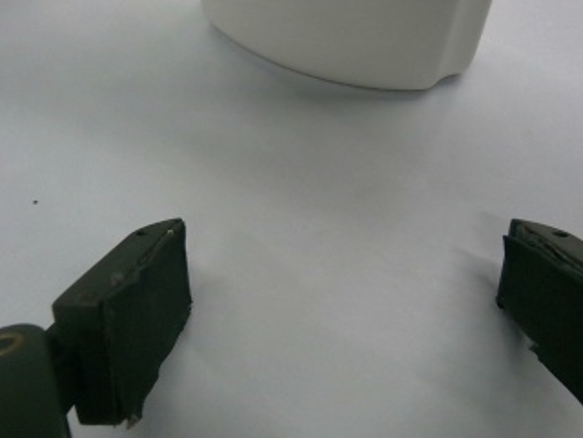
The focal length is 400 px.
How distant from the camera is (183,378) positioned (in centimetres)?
9.5

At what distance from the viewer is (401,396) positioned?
0.297 feet

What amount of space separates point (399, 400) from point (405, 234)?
0.043 m

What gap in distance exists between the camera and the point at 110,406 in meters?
0.062

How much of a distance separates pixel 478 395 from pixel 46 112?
0.502 feet

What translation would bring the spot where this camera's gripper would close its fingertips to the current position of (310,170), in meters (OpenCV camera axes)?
(-0.008, -0.021, 0.008)

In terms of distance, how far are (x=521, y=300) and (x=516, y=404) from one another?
28 mm

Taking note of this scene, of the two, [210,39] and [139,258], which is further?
[210,39]

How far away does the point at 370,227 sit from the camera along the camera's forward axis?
0.110m

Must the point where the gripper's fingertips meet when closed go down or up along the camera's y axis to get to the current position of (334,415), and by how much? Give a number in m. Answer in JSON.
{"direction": "down", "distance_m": 0.038}

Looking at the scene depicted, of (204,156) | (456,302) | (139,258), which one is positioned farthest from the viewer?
(204,156)

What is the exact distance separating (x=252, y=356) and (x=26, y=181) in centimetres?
8.7

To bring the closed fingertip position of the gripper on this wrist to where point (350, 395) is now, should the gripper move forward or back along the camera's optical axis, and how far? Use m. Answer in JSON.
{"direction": "back", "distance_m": 0.021}

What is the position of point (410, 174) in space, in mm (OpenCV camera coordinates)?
(36, -13, 118)

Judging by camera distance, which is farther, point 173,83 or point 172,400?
point 173,83

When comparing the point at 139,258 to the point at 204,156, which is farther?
the point at 204,156

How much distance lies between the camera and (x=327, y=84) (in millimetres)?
135

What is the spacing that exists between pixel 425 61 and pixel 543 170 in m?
0.049

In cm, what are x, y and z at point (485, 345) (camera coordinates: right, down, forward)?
(4.8, 3.1, 9.5)

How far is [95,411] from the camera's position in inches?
2.45

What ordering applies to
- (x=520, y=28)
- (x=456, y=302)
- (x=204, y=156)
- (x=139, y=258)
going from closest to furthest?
1. (x=139, y=258)
2. (x=456, y=302)
3. (x=204, y=156)
4. (x=520, y=28)

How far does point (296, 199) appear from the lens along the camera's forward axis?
0.115 m

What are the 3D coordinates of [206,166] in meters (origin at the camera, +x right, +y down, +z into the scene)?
(-0.026, -0.016, 0.122)

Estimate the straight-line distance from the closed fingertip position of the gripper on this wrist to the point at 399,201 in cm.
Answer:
2.1

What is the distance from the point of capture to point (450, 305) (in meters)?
0.099

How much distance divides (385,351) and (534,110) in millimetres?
95

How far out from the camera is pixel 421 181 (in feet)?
0.382
